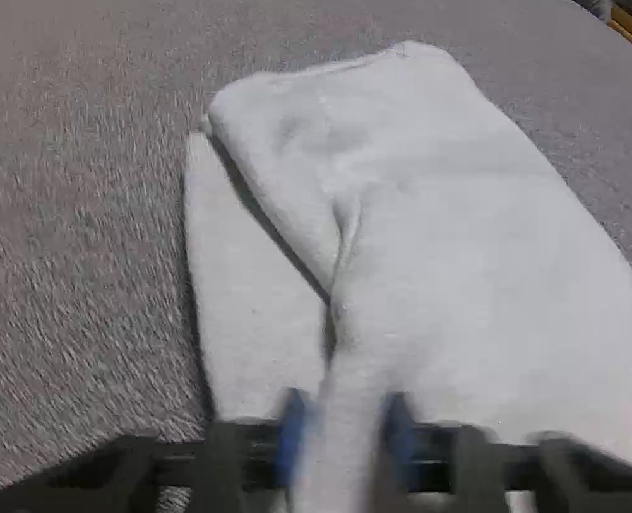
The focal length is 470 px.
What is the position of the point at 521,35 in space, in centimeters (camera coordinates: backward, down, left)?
(-65.6, -36.3, -32.1)

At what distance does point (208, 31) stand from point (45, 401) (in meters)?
0.412

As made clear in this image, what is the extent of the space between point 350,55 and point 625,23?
155.2 cm

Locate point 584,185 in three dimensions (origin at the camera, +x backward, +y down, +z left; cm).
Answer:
(-42.7, -7.7, -27.0)

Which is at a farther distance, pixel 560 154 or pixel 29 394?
pixel 560 154

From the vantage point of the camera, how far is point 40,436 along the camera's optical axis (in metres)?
0.207

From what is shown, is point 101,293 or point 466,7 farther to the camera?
point 466,7

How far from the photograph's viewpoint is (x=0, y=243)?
27.1cm

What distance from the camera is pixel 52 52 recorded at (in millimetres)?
420

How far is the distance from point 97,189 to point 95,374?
141 mm

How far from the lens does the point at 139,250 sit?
0.953 ft

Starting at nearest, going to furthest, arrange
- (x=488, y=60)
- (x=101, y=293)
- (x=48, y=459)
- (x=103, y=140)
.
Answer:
1. (x=48, y=459)
2. (x=101, y=293)
3. (x=103, y=140)
4. (x=488, y=60)

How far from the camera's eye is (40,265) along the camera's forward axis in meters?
0.268

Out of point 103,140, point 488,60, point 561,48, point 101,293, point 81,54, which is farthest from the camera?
point 561,48

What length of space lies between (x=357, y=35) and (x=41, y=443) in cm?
51.7

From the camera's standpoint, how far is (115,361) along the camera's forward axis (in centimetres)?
24.2

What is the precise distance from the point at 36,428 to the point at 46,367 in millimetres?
36

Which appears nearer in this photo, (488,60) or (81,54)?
(81,54)

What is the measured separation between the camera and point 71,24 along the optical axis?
0.463m

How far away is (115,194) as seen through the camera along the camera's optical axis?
0.314 m

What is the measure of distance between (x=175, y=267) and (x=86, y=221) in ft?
0.250

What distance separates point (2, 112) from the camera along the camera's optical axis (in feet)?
1.147

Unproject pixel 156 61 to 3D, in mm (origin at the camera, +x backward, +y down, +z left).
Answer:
(-426, -194, 158)
